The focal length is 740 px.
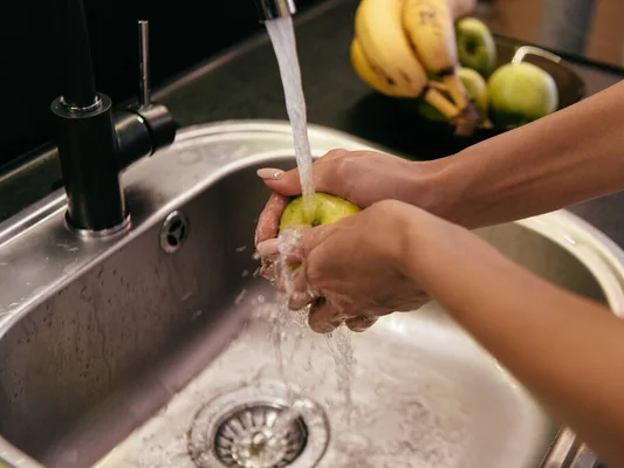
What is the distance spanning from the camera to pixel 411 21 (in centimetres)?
89

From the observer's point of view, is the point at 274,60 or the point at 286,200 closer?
the point at 286,200

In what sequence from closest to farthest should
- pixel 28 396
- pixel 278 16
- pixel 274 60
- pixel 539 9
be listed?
pixel 278 16 < pixel 28 396 < pixel 274 60 < pixel 539 9

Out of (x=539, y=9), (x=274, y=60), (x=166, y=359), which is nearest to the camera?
(x=166, y=359)

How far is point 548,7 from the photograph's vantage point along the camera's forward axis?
1.52 metres

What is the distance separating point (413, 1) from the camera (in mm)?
903

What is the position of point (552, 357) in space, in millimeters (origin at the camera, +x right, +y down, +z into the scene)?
(121, 62, 370)

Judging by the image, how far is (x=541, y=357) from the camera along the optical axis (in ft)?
1.23

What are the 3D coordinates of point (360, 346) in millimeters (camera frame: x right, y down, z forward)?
(57, 134, 874)

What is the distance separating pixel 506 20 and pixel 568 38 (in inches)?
5.2

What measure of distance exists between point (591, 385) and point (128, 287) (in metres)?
0.51

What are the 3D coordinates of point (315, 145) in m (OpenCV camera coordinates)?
(0.00, -0.11, 0.90)

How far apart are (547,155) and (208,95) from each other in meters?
0.54

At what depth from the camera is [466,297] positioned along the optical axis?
0.41 meters

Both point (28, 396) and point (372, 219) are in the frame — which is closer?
point (372, 219)

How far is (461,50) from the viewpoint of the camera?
962 mm

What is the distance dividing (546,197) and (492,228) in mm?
197

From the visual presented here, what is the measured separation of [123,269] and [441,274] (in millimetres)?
408

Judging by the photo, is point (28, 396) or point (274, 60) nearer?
point (28, 396)

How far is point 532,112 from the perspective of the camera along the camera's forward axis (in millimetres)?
886

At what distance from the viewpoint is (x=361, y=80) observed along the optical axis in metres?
1.07

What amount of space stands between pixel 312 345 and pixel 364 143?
254mm

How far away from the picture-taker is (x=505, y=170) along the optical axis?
0.62 meters
